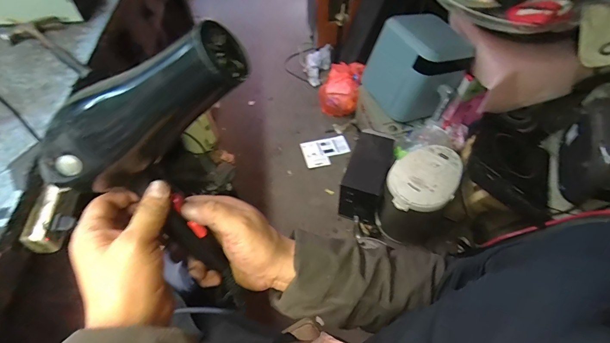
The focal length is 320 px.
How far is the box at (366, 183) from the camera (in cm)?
125.0
